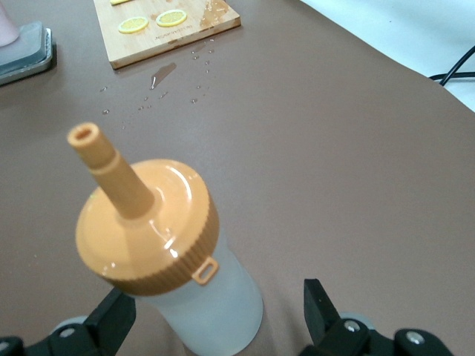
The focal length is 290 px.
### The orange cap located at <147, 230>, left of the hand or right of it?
left

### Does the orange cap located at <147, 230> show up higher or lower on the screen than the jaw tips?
higher

